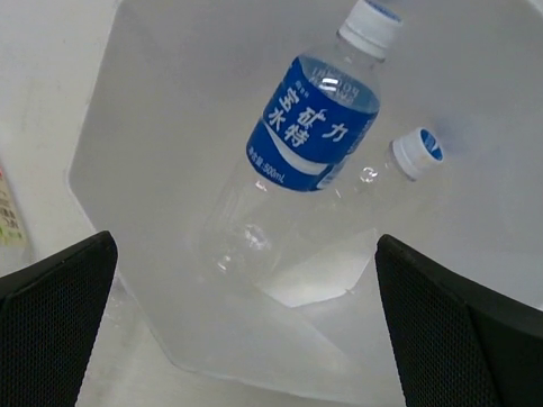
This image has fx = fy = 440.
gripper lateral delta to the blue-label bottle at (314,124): Right by 3.5 cm
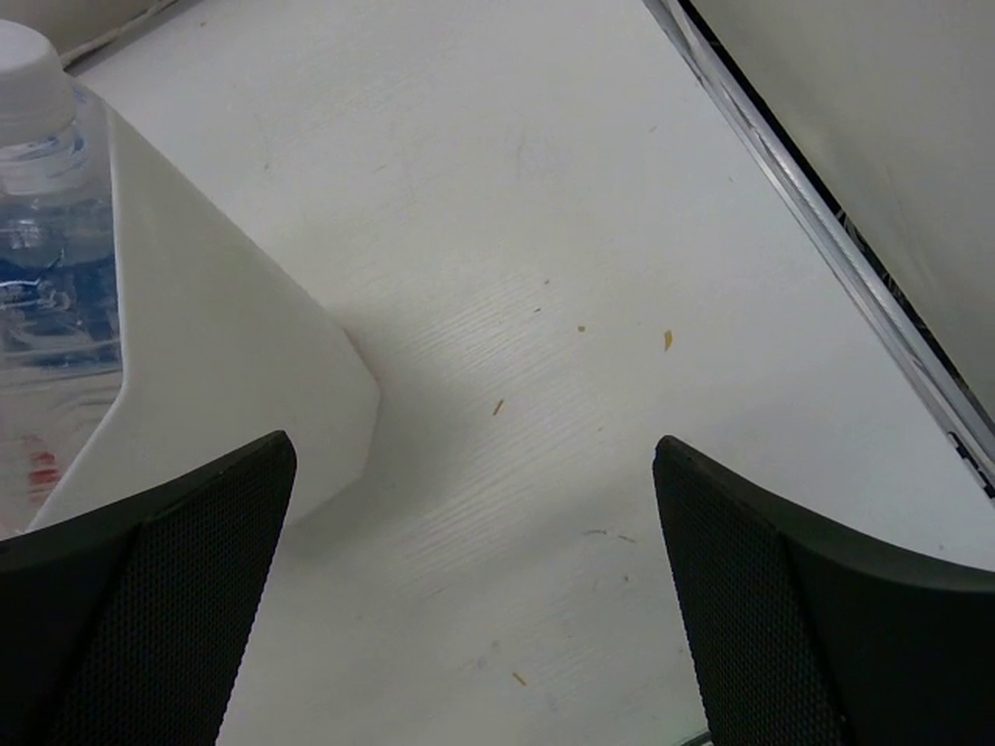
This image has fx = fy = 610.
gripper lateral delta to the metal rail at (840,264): Right by 24.8 cm
